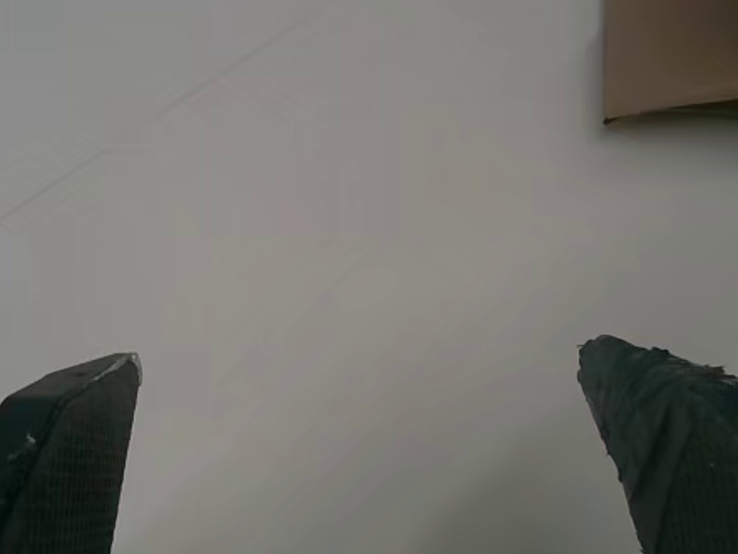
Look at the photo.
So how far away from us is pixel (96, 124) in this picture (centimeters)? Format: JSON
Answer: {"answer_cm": 27.6}
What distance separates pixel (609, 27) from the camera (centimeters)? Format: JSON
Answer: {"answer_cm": 24.9}
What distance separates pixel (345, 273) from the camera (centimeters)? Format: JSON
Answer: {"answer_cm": 19.7}
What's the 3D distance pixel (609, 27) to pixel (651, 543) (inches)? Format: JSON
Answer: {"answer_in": 8.3}
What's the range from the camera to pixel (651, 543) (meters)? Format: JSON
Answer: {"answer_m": 0.083}
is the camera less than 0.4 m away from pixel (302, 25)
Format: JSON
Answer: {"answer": true}
